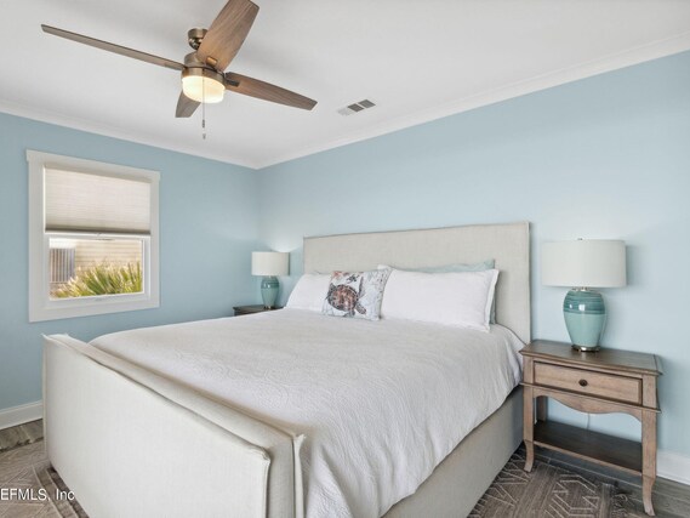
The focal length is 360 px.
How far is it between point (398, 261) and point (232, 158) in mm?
2461

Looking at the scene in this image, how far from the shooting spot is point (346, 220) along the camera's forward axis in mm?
3774

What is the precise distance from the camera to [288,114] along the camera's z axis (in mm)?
3113

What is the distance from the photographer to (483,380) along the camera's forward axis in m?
1.94

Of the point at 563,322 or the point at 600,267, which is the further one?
the point at 563,322

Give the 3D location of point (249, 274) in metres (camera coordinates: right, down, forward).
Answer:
(-1.22, 0.20, 4.56)

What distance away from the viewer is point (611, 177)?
237cm

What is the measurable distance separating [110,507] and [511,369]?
2181 millimetres

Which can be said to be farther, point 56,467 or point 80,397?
point 56,467

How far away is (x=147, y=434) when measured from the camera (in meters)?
1.20

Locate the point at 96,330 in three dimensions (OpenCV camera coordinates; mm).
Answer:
(-2298, 661, 3250)

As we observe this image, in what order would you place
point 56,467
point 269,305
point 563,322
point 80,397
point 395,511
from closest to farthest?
1. point 395,511
2. point 80,397
3. point 56,467
4. point 563,322
5. point 269,305

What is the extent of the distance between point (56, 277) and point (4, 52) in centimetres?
178

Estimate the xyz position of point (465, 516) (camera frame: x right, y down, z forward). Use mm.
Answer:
(550, 1186, 1703)

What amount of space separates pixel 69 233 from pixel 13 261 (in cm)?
45

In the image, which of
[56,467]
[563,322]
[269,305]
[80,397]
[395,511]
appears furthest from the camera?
[269,305]

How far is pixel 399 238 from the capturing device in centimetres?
324

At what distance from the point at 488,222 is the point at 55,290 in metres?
3.67

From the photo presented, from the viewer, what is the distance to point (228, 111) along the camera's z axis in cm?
299

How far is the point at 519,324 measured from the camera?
2.60 metres

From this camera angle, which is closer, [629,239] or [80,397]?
[80,397]

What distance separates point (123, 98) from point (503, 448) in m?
3.54

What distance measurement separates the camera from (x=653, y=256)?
2236mm
